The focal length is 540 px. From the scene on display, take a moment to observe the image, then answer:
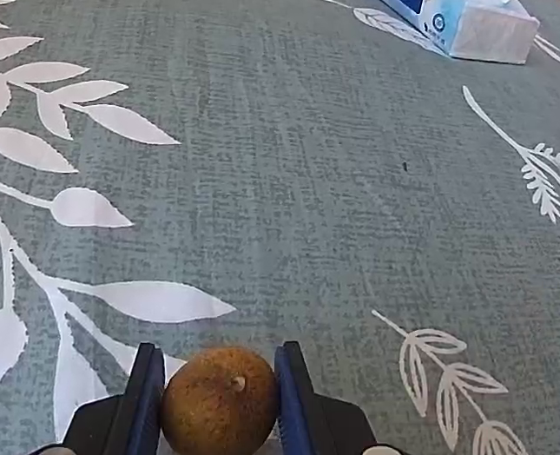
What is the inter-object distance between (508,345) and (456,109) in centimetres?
15.7

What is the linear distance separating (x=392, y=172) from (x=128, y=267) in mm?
128

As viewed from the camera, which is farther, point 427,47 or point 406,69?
point 427,47

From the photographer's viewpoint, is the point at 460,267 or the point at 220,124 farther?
the point at 220,124

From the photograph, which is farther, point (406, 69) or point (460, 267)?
point (406, 69)

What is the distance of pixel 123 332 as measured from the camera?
14.8 cm

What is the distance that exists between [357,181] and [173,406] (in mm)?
143

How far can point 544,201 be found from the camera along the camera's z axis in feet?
0.85

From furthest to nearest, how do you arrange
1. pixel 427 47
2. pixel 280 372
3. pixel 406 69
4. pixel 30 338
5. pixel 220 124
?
pixel 427 47 → pixel 406 69 → pixel 220 124 → pixel 30 338 → pixel 280 372

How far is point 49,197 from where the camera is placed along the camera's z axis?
17.5cm

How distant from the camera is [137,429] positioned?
0.279 feet

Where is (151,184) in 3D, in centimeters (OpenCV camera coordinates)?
(-4.7, -1.6, 19.2)

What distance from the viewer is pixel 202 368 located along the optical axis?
111 mm

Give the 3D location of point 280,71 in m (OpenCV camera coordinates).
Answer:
(0.001, -0.081, 0.271)

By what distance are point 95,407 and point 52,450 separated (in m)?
0.01

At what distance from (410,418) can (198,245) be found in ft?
0.29

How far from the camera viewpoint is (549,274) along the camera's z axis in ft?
0.72

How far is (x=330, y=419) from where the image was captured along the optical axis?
9.0cm

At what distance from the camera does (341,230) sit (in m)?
0.20

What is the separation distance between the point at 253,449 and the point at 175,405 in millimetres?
20

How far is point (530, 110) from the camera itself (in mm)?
327

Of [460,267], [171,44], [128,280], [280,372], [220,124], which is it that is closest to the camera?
[280,372]

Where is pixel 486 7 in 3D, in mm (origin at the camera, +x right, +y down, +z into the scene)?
(146, -149, 328)
